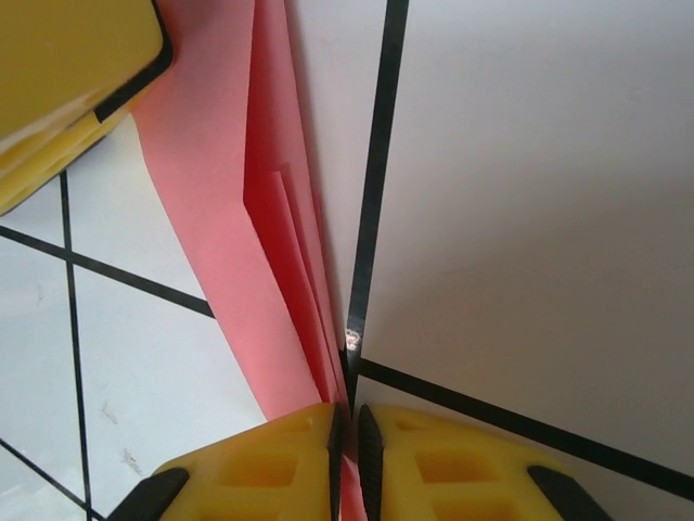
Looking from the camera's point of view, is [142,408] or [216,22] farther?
[142,408]

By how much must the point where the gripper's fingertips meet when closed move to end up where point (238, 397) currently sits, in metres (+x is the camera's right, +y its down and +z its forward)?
(-0.030, -0.001, 0.015)

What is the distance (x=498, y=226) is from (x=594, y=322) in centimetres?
2.1

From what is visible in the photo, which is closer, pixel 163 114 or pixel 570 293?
pixel 570 293

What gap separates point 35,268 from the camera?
0.470 feet

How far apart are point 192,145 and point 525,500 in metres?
0.09

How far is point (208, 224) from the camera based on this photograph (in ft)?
0.32

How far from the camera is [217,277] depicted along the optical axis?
0.329ft

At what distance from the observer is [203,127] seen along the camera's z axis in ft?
0.30

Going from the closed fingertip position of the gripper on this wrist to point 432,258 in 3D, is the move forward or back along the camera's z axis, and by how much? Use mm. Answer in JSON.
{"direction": "back", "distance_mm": 17}

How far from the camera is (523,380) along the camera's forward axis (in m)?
0.07

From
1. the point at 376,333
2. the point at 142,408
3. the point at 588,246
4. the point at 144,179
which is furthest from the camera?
the point at 142,408

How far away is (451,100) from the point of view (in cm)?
6.9

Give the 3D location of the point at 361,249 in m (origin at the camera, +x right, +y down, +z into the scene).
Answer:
(0.003, -0.003, 0.082)

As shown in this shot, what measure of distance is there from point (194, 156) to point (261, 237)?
2.5cm

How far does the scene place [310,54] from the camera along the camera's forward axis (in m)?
0.08

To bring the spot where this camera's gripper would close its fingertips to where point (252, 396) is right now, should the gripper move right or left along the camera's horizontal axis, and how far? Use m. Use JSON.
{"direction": "left", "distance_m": 0.025}

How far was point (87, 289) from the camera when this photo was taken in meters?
0.13

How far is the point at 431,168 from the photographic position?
7.3 cm

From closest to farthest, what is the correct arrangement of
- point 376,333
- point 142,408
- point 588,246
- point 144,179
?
point 588,246, point 376,333, point 144,179, point 142,408

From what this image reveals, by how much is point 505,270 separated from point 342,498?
0.06 meters

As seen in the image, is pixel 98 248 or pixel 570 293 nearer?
pixel 570 293

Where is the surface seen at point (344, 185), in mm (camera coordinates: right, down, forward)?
(0, -15, 81)

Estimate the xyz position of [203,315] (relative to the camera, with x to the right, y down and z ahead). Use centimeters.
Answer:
(-3.6, 1.3, 10.8)

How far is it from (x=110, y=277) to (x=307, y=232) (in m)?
0.07

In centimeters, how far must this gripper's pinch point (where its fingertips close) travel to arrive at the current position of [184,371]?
5.2

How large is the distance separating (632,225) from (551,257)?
0.038 feet
